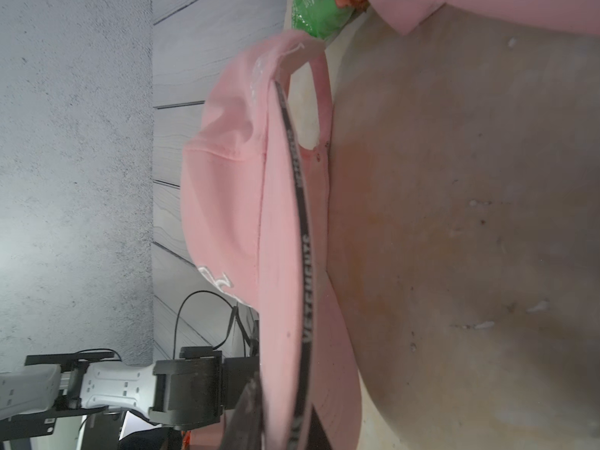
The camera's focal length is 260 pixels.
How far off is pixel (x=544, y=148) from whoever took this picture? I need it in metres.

Approximately 0.103 metres

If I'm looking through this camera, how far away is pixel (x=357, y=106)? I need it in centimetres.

Approximately 21.6 centimetres

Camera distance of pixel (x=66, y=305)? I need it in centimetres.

Approximately 49.2 centimetres

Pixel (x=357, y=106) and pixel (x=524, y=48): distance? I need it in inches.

Approximately 4.5 inches

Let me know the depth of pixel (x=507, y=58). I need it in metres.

Approximately 0.117 metres

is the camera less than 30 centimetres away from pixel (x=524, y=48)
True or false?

True

